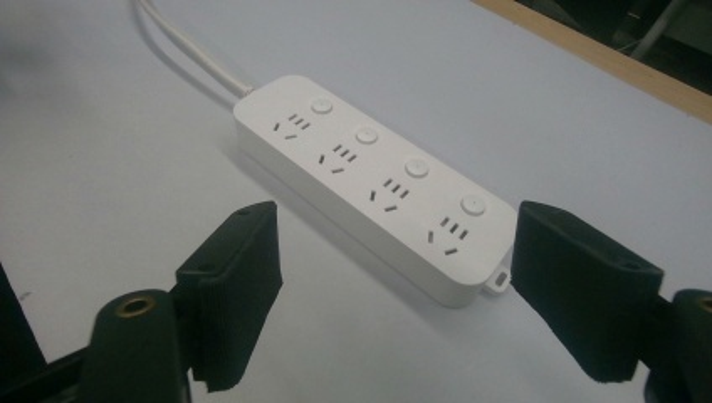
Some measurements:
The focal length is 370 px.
- open gripper how much for the strip @ <378, 180> in inches? Number only.
= 2.9
- depth from camera for the strip @ <378, 180>
Give it in inches. Number only.
= 8.9
- Longest visible extent of the strip @ <378, 180> in inches? Number only.
= 7.9
